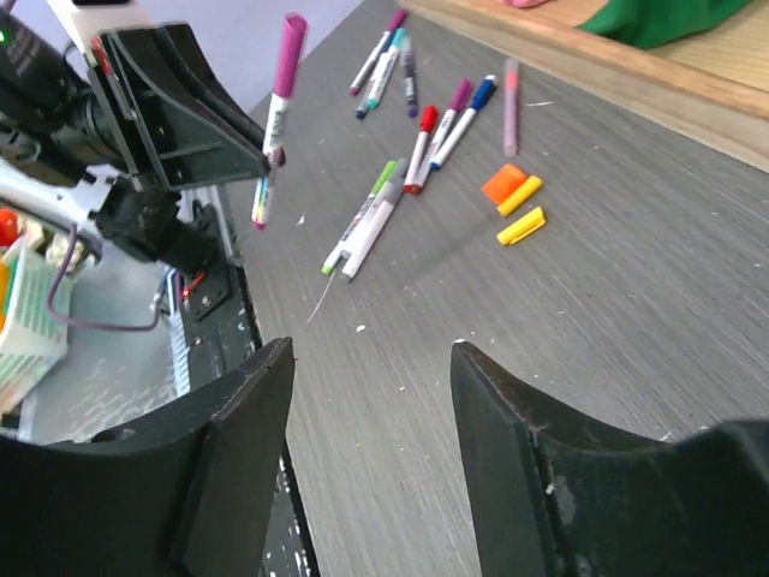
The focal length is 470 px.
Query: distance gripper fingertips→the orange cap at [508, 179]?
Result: 30.8 cm.
